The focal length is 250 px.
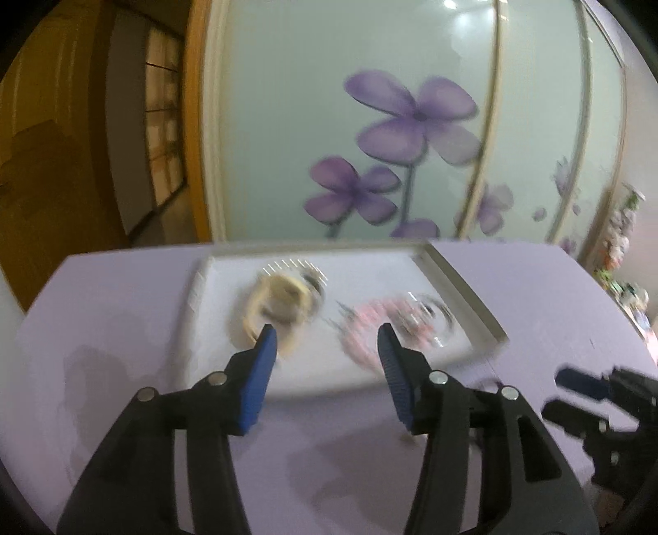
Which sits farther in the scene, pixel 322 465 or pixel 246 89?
pixel 246 89

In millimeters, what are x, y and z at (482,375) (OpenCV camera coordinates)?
(151, 104, 198)

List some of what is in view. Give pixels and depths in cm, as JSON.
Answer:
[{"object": "watch", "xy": [272, 305], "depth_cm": 25.2}, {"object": "tray", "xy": [461, 288], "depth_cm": 27.8}]

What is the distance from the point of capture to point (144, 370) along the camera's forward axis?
0.559 ft

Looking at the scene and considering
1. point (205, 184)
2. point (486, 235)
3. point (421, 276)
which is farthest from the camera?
point (486, 235)

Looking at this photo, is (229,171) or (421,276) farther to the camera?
(229,171)

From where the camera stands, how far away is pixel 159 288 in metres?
0.257

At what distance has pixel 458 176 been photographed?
70.4 cm

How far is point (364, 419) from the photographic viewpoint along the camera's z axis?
16.7 cm

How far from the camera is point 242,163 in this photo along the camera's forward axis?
57.7cm

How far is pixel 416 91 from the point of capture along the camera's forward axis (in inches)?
20.71

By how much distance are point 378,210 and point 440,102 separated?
0.384 metres

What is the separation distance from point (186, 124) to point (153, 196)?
2.106 m

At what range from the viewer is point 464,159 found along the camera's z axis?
2.195 feet

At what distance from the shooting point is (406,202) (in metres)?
0.732

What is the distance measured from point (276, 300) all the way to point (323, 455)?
0.518ft

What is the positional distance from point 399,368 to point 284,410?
0.407 feet

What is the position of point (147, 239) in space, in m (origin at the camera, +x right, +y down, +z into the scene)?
(-1.544, -0.248, 1.744)
